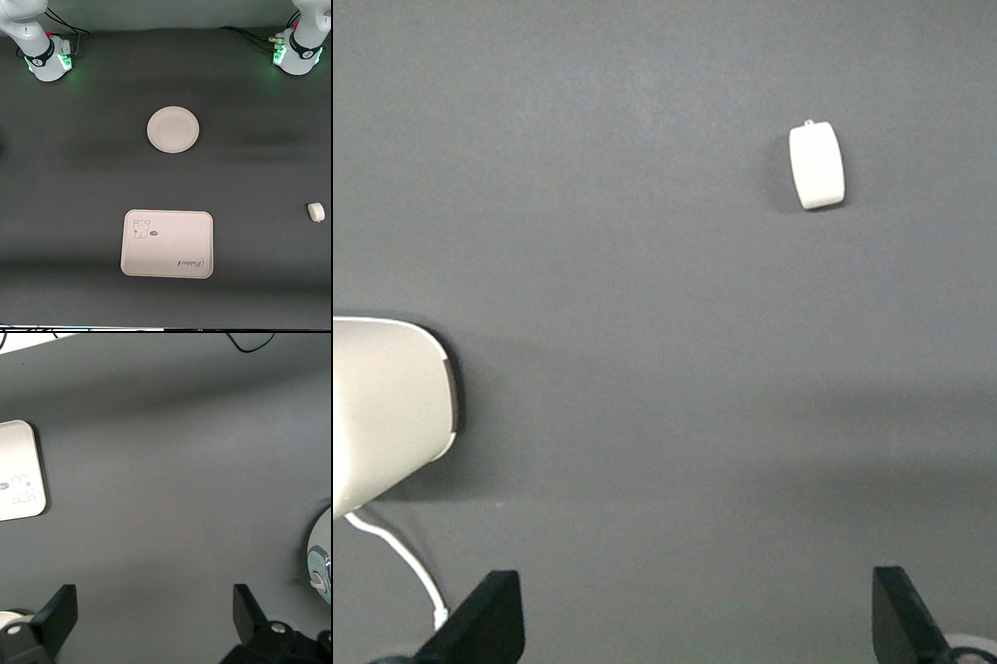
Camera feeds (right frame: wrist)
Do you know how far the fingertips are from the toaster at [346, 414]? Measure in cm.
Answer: 36.3 centimetres
